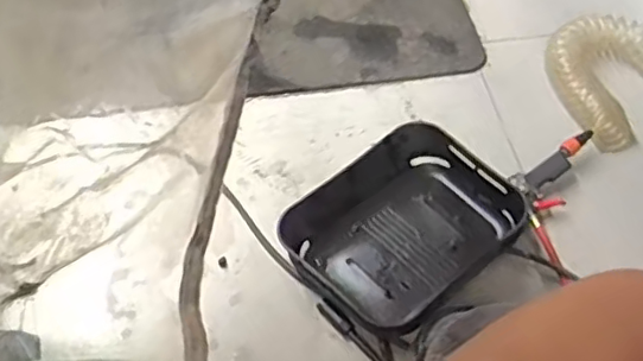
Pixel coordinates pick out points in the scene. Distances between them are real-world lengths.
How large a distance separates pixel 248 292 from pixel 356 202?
0.738 ft

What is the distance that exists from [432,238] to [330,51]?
491 mm

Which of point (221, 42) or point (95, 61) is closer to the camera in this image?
point (95, 61)

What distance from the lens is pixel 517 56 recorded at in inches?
53.89

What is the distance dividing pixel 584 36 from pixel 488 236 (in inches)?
20.87

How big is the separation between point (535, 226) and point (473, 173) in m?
0.131

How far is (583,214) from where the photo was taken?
1.181m

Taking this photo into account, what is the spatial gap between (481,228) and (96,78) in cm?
65.9

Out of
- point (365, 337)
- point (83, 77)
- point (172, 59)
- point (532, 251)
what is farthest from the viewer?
point (532, 251)

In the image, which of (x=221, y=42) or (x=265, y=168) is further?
(x=265, y=168)

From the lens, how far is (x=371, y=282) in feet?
3.386

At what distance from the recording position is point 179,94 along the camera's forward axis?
27.20 inches

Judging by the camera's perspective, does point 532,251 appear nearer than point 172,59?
No

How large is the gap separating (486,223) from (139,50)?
0.628 metres

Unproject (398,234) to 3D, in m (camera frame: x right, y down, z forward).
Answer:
(0.119, 0.084, 1.074)

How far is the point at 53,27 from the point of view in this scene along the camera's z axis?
52.9cm

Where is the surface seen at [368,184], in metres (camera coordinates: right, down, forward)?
(0.075, 0.007, 1.106)

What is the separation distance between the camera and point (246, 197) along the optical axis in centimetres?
115.8

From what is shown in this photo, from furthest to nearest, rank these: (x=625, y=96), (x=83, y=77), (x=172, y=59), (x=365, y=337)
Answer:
1. (x=625, y=96)
2. (x=365, y=337)
3. (x=172, y=59)
4. (x=83, y=77)

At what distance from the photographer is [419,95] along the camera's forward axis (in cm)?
129.4

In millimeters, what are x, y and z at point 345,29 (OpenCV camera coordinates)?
(50, -310, 1410)

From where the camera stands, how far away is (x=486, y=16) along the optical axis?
1.529 m

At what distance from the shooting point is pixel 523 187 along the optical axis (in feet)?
3.671
